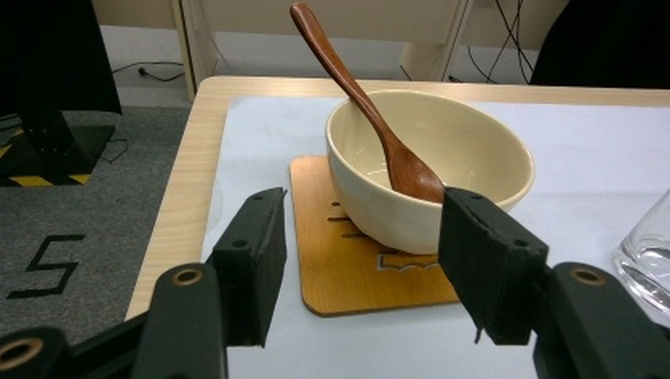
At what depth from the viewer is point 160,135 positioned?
1.42m

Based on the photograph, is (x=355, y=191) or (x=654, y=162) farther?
(x=654, y=162)

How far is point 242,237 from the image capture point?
0.08m

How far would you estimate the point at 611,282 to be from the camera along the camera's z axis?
0.206 ft

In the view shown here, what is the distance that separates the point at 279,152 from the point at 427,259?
0.498 ft

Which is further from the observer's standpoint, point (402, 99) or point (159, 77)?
point (159, 77)

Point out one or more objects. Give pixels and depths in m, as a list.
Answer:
- cream bowl (477, 149): 0.240 m
- brown spoon (355, 85): 0.229 m
- wooden coaster (347, 269): 0.208 m

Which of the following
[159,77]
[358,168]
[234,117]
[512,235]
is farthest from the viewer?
[159,77]

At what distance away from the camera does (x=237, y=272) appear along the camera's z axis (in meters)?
0.07

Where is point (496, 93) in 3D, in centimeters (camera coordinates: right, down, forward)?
(22.3, -13.2, 47.7)

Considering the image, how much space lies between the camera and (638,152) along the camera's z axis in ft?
1.17

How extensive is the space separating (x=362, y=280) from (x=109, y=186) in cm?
124.0

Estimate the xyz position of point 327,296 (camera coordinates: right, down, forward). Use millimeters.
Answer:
(-4, 60, 193)

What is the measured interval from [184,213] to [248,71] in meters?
1.89

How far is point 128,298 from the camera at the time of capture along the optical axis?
87.1 cm

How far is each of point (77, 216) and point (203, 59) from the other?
37.65 inches

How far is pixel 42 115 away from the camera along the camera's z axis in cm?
113.2

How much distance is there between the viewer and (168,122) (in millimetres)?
1494
